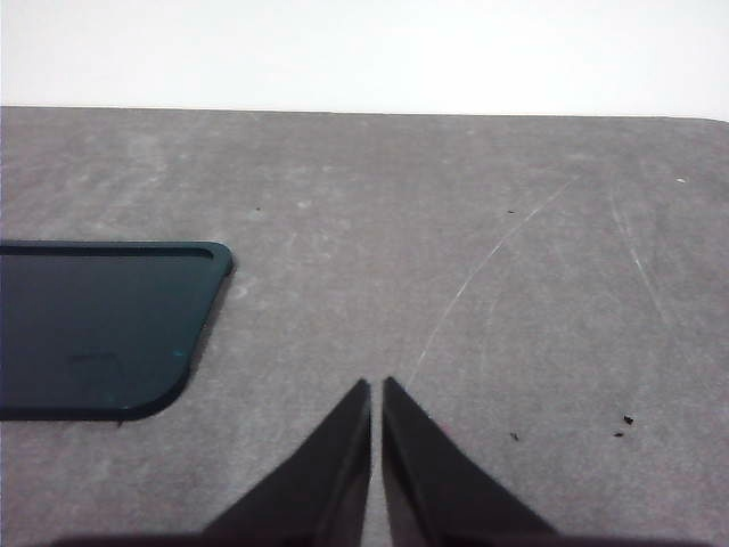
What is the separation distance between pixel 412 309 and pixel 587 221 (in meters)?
0.20

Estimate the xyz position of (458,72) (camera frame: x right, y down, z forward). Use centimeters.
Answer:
(10.8, -25.4, 65.5)

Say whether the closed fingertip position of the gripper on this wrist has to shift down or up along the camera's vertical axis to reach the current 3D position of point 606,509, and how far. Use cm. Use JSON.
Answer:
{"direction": "down", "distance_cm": 7.3}

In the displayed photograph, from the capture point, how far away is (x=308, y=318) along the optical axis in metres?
0.33

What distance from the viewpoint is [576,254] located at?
1.311ft

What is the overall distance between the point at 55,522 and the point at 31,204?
0.33 metres

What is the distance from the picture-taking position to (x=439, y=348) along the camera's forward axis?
0.31m

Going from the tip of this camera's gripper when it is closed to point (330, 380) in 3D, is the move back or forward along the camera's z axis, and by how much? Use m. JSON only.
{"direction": "forward", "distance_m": 0.160}

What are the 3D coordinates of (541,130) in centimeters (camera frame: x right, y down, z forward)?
(21.0, -17.7, 64.5)

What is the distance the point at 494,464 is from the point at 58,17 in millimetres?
695

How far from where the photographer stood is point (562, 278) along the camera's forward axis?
1.219 ft

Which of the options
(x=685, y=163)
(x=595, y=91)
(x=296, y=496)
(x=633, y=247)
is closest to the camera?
(x=296, y=496)

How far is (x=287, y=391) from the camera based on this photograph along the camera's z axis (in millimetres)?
276

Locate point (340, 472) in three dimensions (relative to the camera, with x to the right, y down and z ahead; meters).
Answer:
(-0.005, 0.031, 0.080)

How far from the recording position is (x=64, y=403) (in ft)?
0.84

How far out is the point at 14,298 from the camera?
332mm

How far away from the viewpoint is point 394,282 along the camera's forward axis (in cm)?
36.2

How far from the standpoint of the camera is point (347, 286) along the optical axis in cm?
35.7

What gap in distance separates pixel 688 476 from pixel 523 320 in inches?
4.81

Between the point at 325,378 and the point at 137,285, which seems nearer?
the point at 325,378

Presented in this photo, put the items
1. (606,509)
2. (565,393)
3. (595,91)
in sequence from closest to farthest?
(606,509) < (565,393) < (595,91)

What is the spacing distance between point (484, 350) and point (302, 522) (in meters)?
0.25

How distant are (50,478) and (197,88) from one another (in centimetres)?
54.9

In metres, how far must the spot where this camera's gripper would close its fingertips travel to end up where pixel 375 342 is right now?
0.19

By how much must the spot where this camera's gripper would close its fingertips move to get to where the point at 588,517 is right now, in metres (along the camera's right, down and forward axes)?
(0.090, 0.075, 0.097)

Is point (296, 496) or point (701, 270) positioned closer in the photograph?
point (296, 496)

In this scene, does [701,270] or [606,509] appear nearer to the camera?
[606,509]
